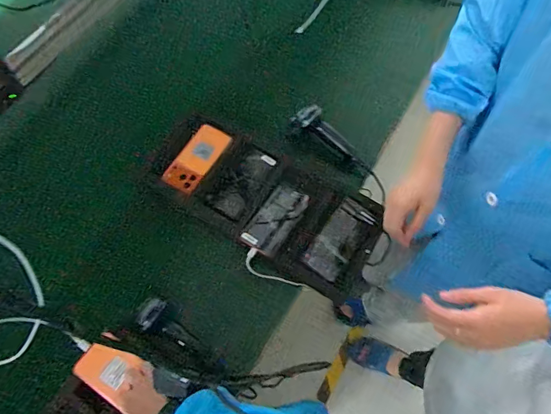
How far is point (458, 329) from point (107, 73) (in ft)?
2.03

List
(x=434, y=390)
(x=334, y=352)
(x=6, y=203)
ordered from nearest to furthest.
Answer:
1. (x=6, y=203)
2. (x=434, y=390)
3. (x=334, y=352)

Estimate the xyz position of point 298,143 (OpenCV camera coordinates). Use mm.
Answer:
(48, -136, 871)

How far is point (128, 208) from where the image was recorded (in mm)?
757

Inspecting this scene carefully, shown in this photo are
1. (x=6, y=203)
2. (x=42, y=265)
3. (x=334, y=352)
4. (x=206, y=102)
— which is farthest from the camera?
(x=334, y=352)

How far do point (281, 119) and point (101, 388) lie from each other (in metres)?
0.60

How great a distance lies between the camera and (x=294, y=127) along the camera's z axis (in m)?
0.88

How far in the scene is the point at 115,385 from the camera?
63.4 centimetres

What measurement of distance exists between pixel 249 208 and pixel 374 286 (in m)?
0.71

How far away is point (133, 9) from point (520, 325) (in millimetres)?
692

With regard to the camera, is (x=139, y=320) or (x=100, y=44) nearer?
(x=100, y=44)

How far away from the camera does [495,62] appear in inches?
23.97

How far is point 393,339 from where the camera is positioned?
1.37m

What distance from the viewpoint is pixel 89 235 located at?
68.7cm

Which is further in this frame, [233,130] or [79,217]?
[233,130]

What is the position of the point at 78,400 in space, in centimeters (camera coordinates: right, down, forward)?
(-31.1, 30.4, 64.3)

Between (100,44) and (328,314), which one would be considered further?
(328,314)

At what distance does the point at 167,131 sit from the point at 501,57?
0.58 metres

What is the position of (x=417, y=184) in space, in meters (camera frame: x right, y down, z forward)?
(0.225, -0.036, 0.653)

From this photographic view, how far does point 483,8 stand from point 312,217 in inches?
17.58

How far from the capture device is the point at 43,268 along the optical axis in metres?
0.63

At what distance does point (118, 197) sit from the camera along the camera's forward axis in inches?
28.36

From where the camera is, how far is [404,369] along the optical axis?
129.9 centimetres
